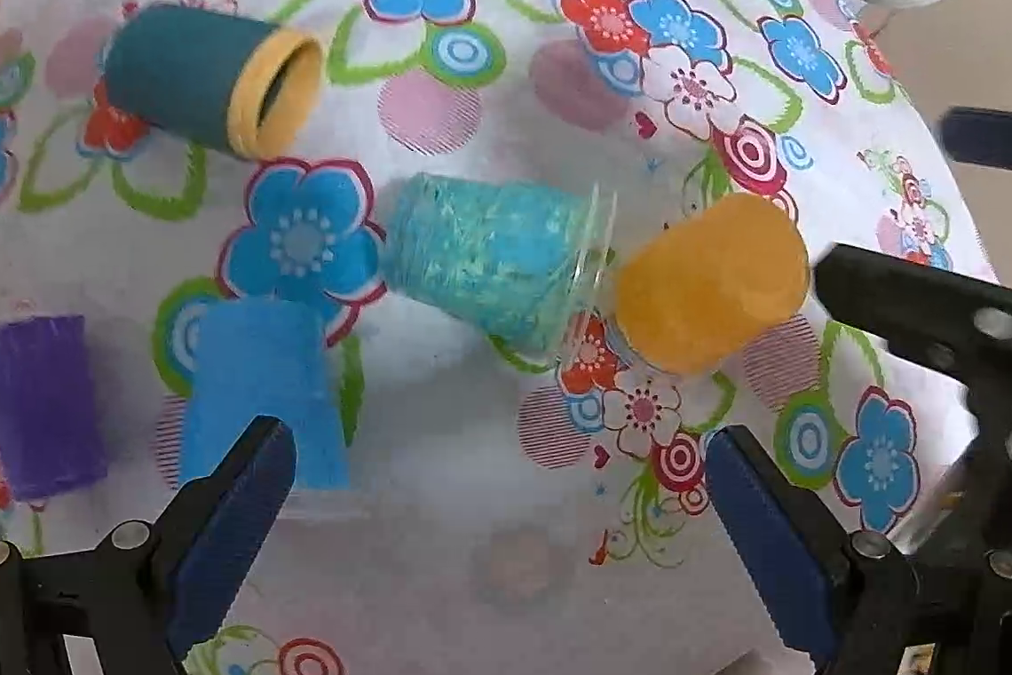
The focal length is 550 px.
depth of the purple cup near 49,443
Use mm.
154
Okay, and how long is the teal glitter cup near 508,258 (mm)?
82
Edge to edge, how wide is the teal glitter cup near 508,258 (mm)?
57
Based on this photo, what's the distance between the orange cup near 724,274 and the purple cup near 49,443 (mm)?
270
